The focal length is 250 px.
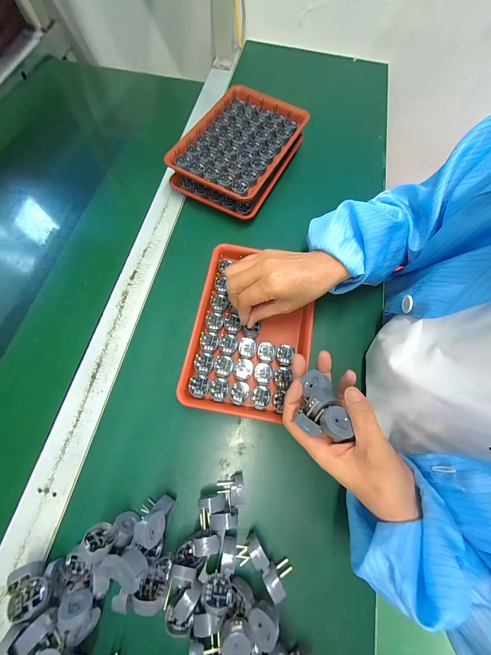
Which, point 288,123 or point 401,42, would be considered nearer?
point 288,123

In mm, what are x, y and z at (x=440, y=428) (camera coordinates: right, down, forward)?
(184, 96, 230)

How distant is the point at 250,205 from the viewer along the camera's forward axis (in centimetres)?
40.8

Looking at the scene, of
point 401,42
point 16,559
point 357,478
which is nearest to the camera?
point 357,478

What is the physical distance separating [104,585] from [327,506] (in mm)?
239

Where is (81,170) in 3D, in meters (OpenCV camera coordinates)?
(-0.538, -0.515, 0.810)

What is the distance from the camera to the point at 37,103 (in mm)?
650

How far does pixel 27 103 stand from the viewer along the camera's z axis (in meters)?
0.64

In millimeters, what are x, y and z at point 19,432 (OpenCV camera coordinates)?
(-355, 165, 385)

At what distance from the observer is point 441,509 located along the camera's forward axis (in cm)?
20.2

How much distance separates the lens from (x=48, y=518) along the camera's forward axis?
263 mm

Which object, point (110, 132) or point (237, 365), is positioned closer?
point (237, 365)

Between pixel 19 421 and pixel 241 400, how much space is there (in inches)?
14.66

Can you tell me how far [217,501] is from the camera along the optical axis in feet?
0.85

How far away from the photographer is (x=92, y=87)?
0.67 metres

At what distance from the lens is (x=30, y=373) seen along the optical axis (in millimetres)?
428

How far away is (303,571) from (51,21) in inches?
45.82

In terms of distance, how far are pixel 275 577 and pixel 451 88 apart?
40.59 inches

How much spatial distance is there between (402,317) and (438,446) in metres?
0.14

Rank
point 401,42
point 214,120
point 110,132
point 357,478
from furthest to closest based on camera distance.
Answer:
point 110,132, point 401,42, point 214,120, point 357,478

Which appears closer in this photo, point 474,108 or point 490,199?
point 490,199

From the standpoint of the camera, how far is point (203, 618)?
0.22 meters

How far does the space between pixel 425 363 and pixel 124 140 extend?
101.9 centimetres
